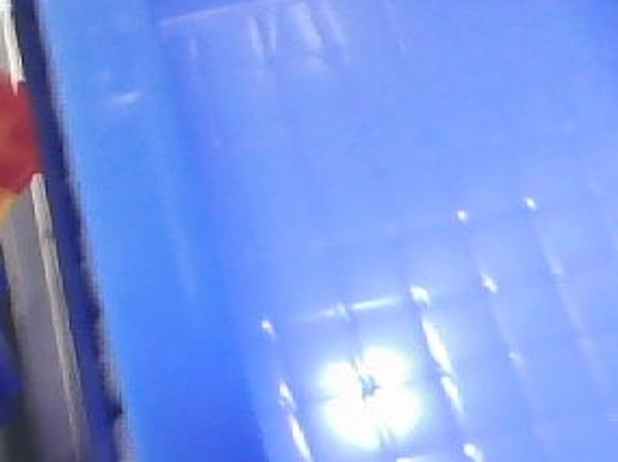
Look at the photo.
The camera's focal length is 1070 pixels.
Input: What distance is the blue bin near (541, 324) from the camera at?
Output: 11.8 inches.
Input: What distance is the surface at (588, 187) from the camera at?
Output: 12.5 inches.
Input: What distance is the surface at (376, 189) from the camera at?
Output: 12.5 inches.
